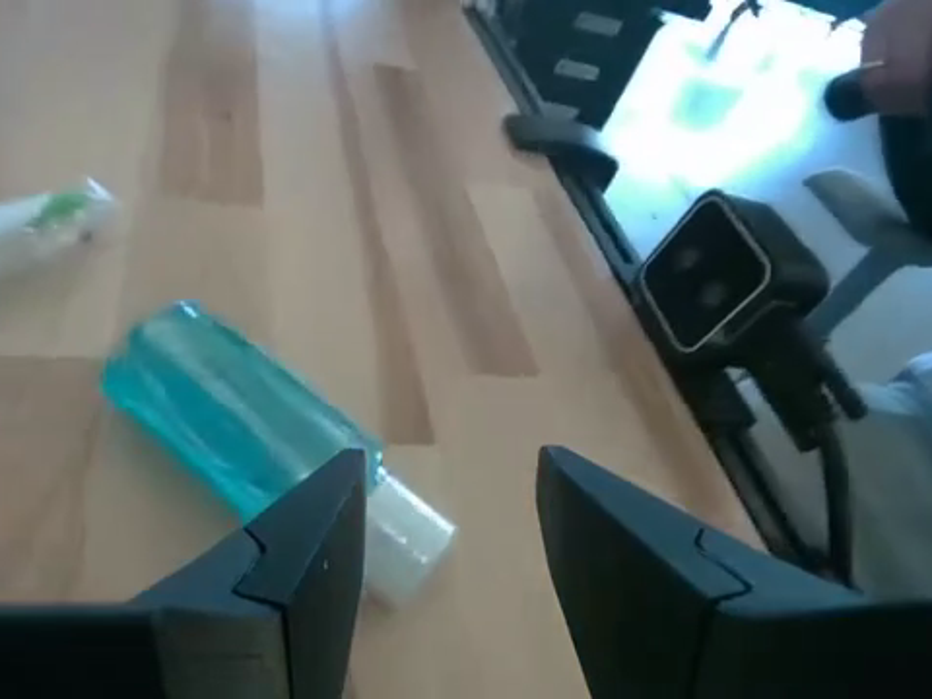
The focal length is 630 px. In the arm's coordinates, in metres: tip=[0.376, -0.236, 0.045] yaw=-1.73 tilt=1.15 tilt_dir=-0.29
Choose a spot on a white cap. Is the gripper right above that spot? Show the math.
White cap: pixel (408, 540)
Spot straight below the gripper: (404, 556)
Error right in the picture ≈ 0.001 m
Error up in the picture ≈ 0.003 m
Picture right, in the arm's axes = (cos(yaw), sin(yaw)) = (cos(-1.73), sin(-1.73)) = (-0.159, -0.987)
Picture up, in the arm's axes = (-sin(yaw), cos(yaw)) = (0.987, -0.159)
Move = error right * picture right + error up * picture up = 0.001 * (-0.159, -0.987) + 0.003 * (0.987, -0.159) = (0.003, -0.001) m
Goal = tip + move = (0.376, -0.236) + (0.003, -0.001) = (0.379, -0.237) m
Length of the move = sqrt(0.003^2 + (-0.001)^2) = 0.003 m
Lined up (within 0.02 m)? 0.003 < 0.02, so yes
